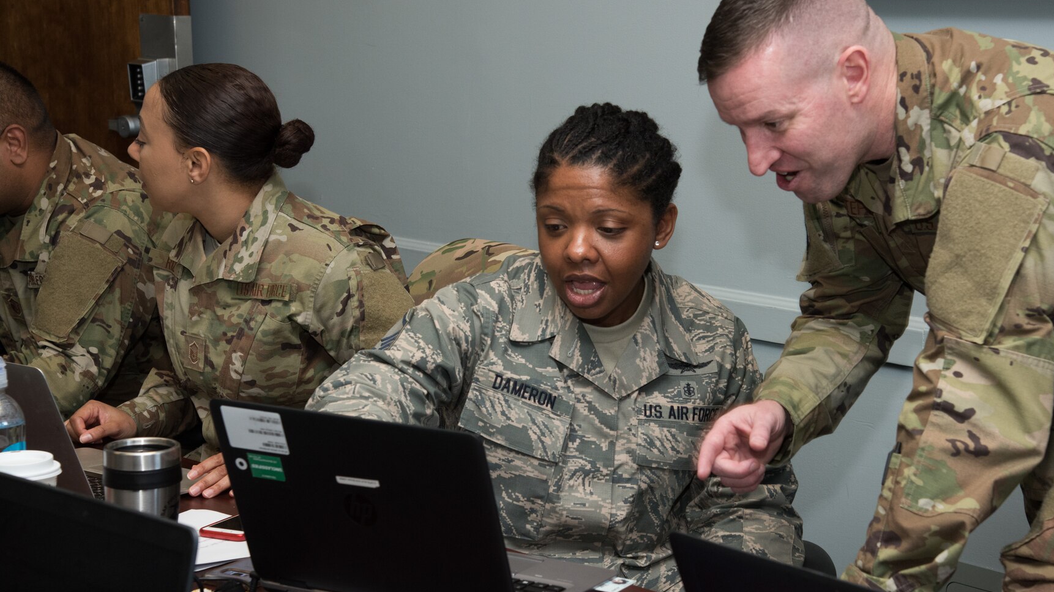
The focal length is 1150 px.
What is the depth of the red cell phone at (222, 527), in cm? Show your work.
Opposite edges: (199, 535), (241, 523)
True size parallel to the image plane ≈ 6.0 cm
Size in the image = √((241 − 199)² + (535 − 523)²) = 44 px
Distance = focal length × true size ÷ size in the image = 1150 × 6.0 ÷ 44 = 156.8 cm
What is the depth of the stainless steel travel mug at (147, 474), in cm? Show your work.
Opposite edges: (148, 437), (148, 514)
True size parallel to the image plane ≈ 9.9 cm
Size in the image = 514 − 437 = 77 px
Distance = focal length × true size ÷ size in the image = 1150 × 9.9 ÷ 77 = 147.9 cm
